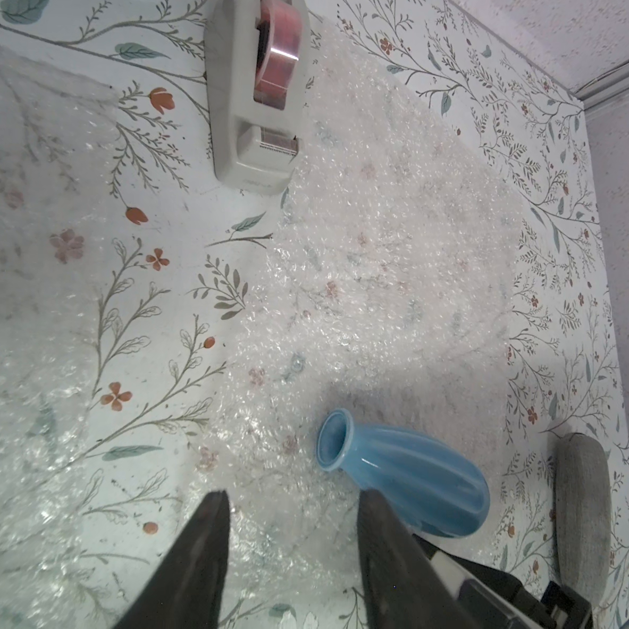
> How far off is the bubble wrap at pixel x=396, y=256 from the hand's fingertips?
0.243 metres
